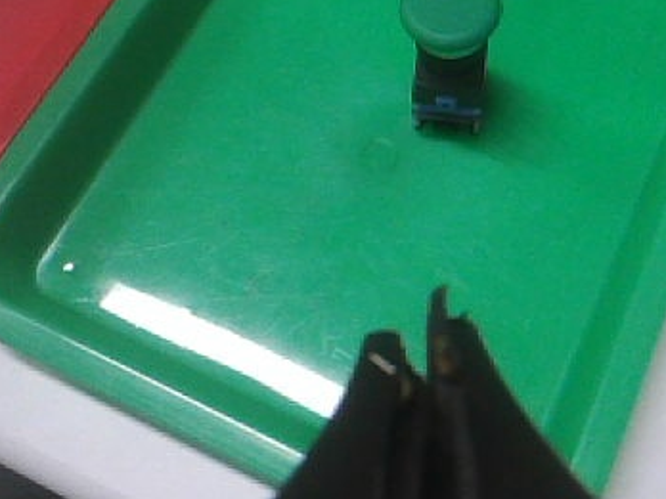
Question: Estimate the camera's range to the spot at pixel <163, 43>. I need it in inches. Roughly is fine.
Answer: Roughly 17 inches.

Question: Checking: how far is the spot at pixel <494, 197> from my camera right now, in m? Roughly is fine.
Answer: Roughly 0.39 meters.

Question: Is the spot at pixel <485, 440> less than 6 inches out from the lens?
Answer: Yes.

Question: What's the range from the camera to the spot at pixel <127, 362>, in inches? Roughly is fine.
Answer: Roughly 14 inches.

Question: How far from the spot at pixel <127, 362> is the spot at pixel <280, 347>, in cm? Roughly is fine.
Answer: Roughly 6 centimeters.

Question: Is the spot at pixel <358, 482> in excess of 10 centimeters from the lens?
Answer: No.

